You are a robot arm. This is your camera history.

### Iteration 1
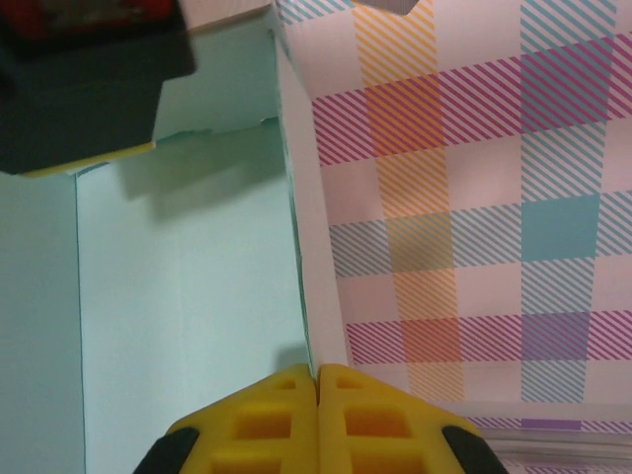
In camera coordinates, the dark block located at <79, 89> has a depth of 5.6 centimetres.
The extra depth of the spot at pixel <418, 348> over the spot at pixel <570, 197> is 14.7 centimetres.
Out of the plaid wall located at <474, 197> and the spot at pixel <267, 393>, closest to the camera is the spot at pixel <267, 393>.

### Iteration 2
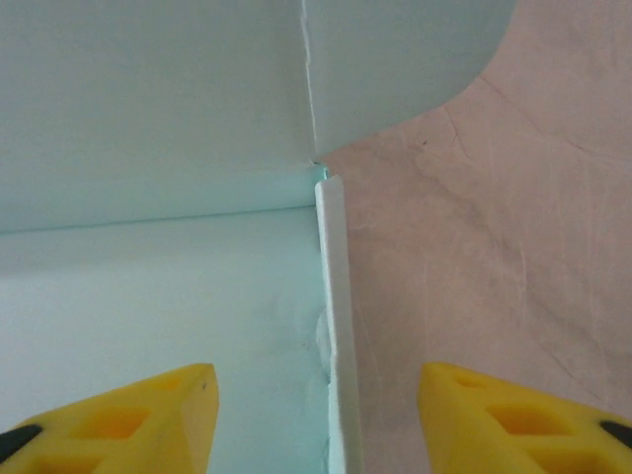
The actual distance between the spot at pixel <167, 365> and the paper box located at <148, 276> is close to 3.3 centimetres.

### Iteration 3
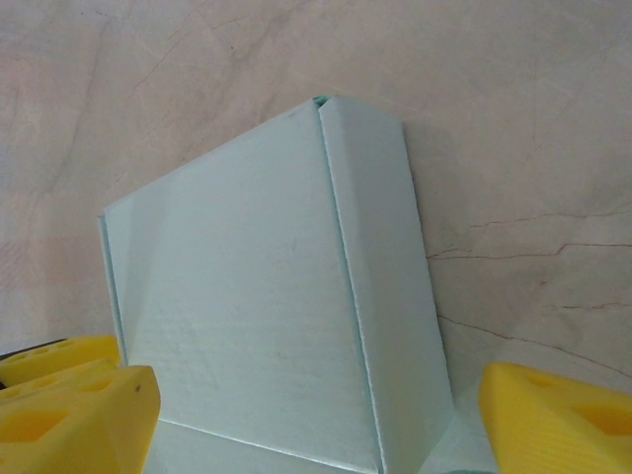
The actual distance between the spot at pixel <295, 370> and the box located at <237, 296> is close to 3.2 centimetres.

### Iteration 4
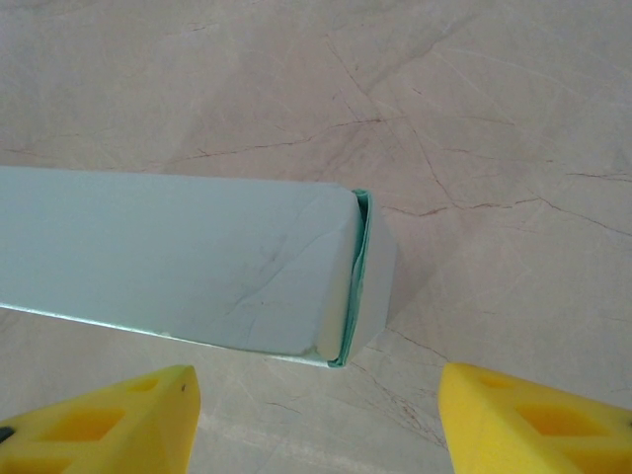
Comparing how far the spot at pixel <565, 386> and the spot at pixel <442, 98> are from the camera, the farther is the spot at pixel <442, 98>.
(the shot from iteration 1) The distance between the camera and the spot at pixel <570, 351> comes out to 58.0 centimetres.
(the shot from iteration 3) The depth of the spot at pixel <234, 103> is 18.5 centimetres.
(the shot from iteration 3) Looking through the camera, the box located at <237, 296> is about 12.9 centimetres away.
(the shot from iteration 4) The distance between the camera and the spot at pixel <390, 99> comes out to 19.4 centimetres.
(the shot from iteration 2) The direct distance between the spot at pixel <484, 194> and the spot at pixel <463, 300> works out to 3.9 centimetres.
